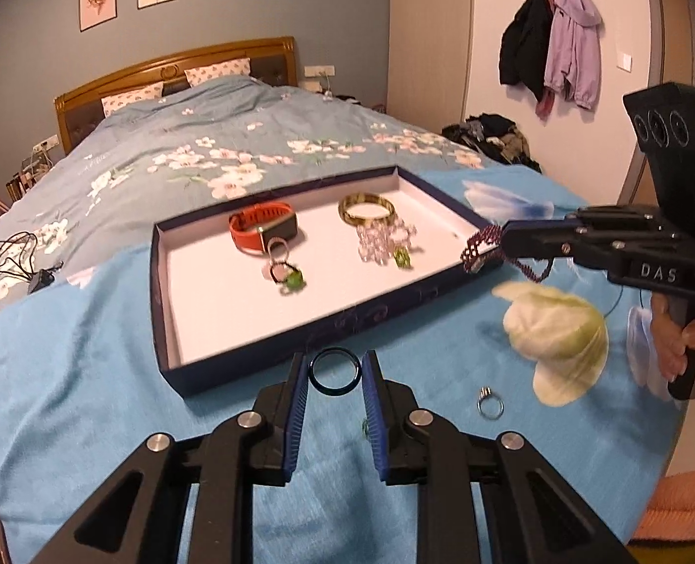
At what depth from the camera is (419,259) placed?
0.903 feet

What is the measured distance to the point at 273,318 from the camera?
0.711 feet

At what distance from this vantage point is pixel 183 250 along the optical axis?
0.27 meters

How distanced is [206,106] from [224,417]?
5.597 ft

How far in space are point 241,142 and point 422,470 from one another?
0.94 metres

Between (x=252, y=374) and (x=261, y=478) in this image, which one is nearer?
(x=261, y=478)

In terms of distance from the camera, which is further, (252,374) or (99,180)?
(99,180)

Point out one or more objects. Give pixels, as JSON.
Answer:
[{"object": "silver ring", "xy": [489, 404]}, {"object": "dark ring", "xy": [333, 389]}]

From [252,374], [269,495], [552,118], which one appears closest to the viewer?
[269,495]

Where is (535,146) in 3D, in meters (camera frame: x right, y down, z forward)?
(1.089, -0.776, 1.378)

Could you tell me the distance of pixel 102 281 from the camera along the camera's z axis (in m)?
0.23

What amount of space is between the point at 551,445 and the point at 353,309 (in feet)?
0.53

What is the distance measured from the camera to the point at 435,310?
22.9cm

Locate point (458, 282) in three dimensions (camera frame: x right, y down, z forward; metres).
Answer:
(0.093, 0.001, 0.243)

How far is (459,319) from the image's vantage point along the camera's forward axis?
0.22 metres

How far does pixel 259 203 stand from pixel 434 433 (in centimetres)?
29.3

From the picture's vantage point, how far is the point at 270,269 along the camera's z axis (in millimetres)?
232

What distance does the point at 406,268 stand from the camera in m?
0.26
